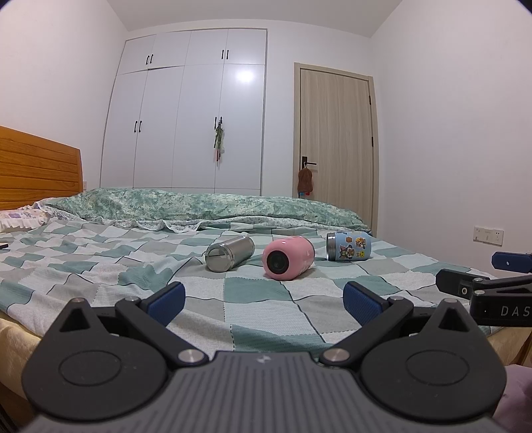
the steel cup at (229, 252) physical width ... 63 mm
closer: the steel cup at (229, 252) or the wooden door at (336, 146) ... the steel cup
